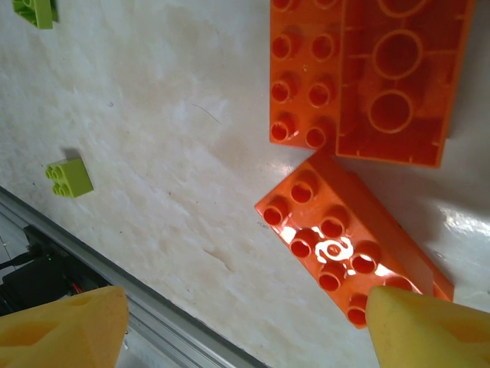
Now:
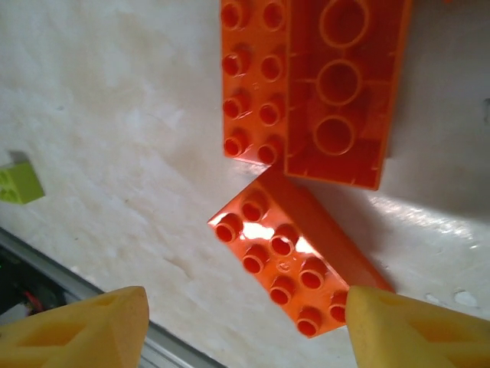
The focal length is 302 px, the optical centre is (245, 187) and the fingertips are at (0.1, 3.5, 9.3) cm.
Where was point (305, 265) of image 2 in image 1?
[356, 249]
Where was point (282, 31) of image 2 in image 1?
[337, 7]
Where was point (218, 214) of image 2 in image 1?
[266, 197]
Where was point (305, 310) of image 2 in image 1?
[355, 298]
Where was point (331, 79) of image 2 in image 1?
[387, 52]
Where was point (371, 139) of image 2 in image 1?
[429, 118]
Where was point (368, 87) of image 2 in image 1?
[428, 59]
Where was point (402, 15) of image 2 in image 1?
out of view
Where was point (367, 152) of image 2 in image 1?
[424, 132]
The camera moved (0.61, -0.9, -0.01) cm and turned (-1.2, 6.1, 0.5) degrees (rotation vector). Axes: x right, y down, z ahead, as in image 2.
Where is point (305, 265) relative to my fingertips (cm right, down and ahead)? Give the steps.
In image 1: (356, 249)
Lens distortion: small
Without the rotation = (356, 249) rotated by (1.2, -6.1, -0.5) degrees = (321, 240)
Shift in y = 240 − 265 = -25 px
Pixels from centre = 240 − 187 = 53 px
Depth = (focal length × move down − pixels from centre × move ahead) / shift = (302 × (-0.9) − 53 × (-0.01)) / (-25) = (-271.8 − (-0.53)) / (-25) = -271.27 / (-25) = 10.9 cm
Right of the camera = (x − centre x) × depth / focal length = (305 − 245) × 10.9 / 302 = 2.2 cm
Down from the camera = (y − centre y) × depth / focal length = (265 − 187) × 10.9 / 302 = 2.8 cm
From the fingertips = (right, down, depth) − fingertips = (2.2, 2.8, 10.9) − (0.1, 3.5, 9.3) = (2.1, -0.7, 1.6) cm
Between the fingers? no
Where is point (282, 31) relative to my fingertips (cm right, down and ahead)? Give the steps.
In image 1: (337, 7)
Lens distortion: small
Without the rotation = (337, 7) rotated by (1.2, -6.1, -0.5) degrees = (302, 3)
Shift in y = 3 − 31 = -28 px
Pixels from centre = 3 − 187 = -184 px
Depth = (focal length × move down − pixels from centre × move ahead) / shift = (302 × (-0.9) − (-184) × (-0.01)) / (-28) = (-271.8 − 1.84) / (-28) = -273.64 / (-28) = 9.8 cm
Right of the camera = (x − centre x) × depth / focal length = (282 − 245) × 9.8 / 302 = 1.2 cm
Down from the camera = (y − centre y) × depth / focal length = (31 − 187) × 9.8 / 302 = -5.1 cm
From the fingertips = (right, down, depth) − fingertips = (1.2, -5.1, 9.8) − (0.1, 3.5, 9.3) = (1.1, -8.6, 0.5) cm
Between the fingers? no
